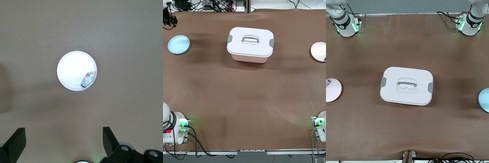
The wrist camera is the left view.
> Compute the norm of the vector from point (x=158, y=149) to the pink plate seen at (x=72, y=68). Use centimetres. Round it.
62 cm
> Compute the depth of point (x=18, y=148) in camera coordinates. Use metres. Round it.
0.13 m
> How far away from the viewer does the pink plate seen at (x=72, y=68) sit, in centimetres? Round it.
62 cm
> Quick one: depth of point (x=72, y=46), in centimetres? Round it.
61 cm
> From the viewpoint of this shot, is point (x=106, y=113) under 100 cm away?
yes
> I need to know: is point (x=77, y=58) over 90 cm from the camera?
no
